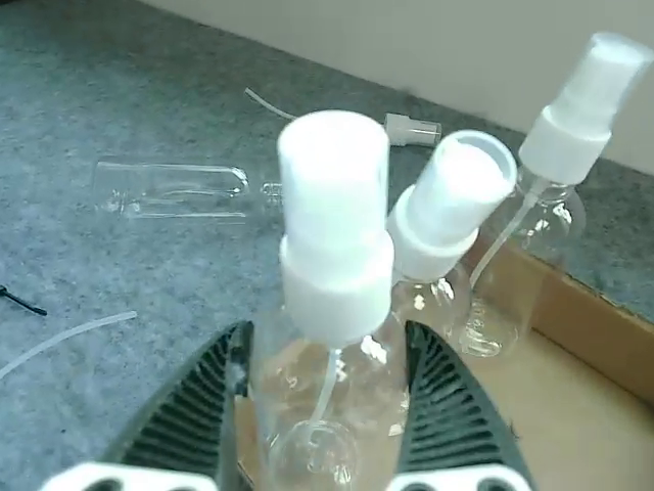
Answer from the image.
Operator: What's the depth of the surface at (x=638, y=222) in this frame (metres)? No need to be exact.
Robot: 0.29 metres from the camera.
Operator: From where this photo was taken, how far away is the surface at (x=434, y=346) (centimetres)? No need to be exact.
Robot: Roughly 11 centimetres.
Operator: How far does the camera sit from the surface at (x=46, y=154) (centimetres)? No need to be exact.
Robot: The depth is 33 centimetres.
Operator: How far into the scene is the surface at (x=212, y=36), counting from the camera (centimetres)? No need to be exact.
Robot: The surface at (x=212, y=36) sits about 45 centimetres away.
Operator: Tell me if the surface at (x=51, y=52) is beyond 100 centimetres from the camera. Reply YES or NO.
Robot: NO.
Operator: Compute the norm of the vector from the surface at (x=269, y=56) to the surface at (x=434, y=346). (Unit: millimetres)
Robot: approx 387 millimetres
